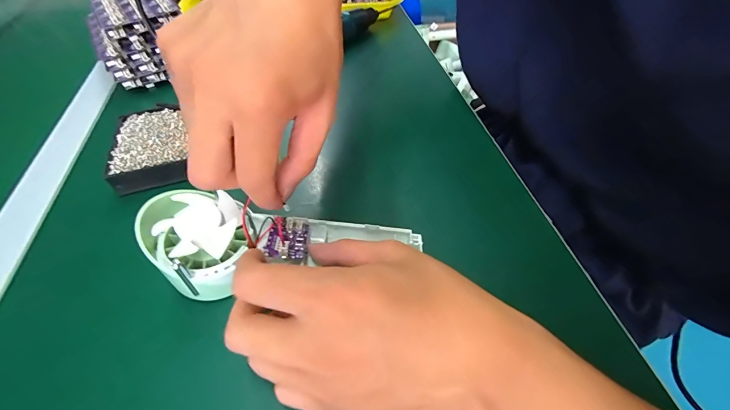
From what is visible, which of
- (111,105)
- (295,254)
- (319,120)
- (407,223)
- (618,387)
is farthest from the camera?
(111,105)

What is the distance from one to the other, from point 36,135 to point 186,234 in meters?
1.067

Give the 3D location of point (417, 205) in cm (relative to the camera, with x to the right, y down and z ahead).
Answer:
(4.6, 0.0, 27.8)

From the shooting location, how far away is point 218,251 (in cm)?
19.3

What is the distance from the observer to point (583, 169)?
29.9 centimetres

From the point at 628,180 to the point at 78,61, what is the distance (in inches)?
53.11

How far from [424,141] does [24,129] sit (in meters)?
1.105

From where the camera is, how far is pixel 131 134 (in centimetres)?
29.2

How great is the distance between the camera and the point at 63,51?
0.897 metres

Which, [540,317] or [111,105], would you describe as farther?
[111,105]

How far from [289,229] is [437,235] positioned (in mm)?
116

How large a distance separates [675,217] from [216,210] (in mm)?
328

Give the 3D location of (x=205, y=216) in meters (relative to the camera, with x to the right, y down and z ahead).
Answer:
(-0.099, 0.007, 0.200)

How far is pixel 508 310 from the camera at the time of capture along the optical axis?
0.154 meters

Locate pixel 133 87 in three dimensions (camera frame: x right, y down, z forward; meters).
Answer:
(-0.268, -0.136, 0.371)

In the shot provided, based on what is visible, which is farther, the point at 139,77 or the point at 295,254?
the point at 139,77

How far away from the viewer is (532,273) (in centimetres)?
22.6

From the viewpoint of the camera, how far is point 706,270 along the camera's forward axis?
0.695 feet

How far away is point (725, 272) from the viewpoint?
204mm

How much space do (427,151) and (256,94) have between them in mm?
224

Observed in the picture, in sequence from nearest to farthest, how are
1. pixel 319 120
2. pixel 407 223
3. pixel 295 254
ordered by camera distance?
pixel 319 120 < pixel 295 254 < pixel 407 223

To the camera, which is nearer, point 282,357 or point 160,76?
point 282,357

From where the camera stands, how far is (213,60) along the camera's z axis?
14.5 centimetres
